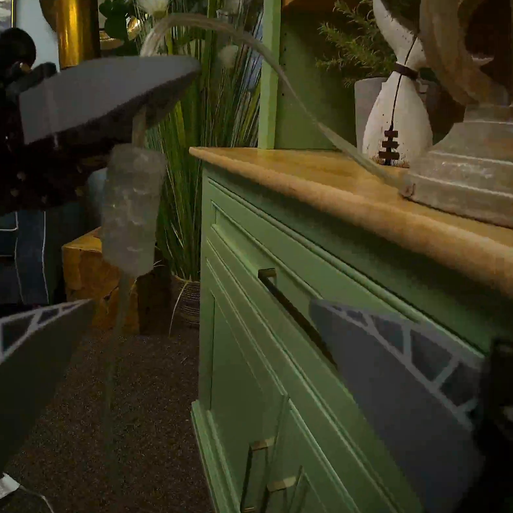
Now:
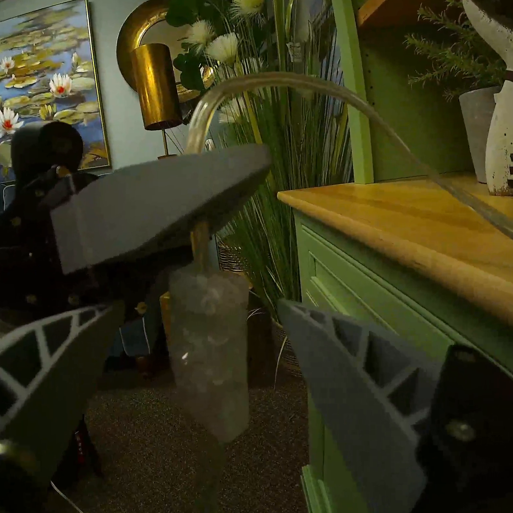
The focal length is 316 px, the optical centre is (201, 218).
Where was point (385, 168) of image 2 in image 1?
[284, 136]
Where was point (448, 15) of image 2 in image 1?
[359, 11]
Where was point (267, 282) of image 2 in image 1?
[170, 236]
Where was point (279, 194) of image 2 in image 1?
[191, 149]
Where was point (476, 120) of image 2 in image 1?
[365, 104]
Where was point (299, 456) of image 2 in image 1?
[189, 393]
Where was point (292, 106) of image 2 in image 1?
[213, 71]
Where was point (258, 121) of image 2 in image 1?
hidden
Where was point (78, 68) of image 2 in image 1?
out of view
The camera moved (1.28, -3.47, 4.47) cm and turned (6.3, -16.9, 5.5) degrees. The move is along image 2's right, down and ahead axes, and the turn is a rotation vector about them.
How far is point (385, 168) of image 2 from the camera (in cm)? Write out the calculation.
In image 1: (284, 136)
Lens distortion: too large to triangulate
Estimated depth ≈ 57.3 cm
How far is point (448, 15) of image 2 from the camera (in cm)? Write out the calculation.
In image 1: (359, 11)
Lens distortion: too large to triangulate
Estimated depth ≈ 33.8 cm
